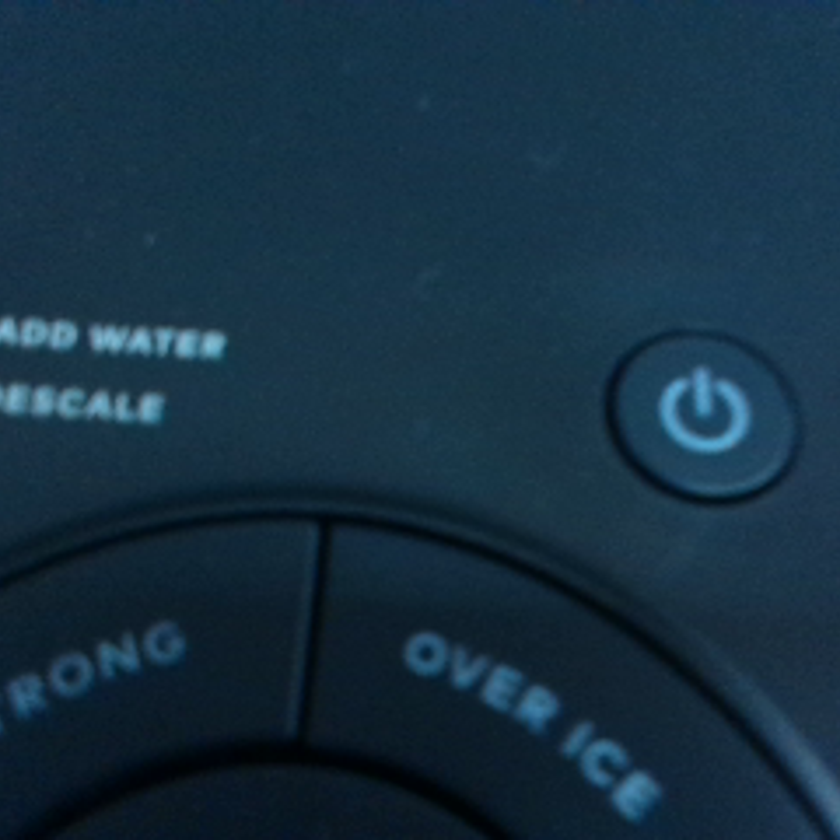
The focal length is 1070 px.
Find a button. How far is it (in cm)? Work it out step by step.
Location: (134, 656)
Endpoints: (55, 569), (128, 770)
Size in pixels = √((128 − 55)² + (770 − 569)²) = 214 px
Real size ≈ 1.2 cm
Distance = focal length × real size / size in pixels = 1070 × 1.2 / 214 = 6.0 cm
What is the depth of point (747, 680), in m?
0.061
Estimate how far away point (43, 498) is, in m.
0.064
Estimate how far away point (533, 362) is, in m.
0.070
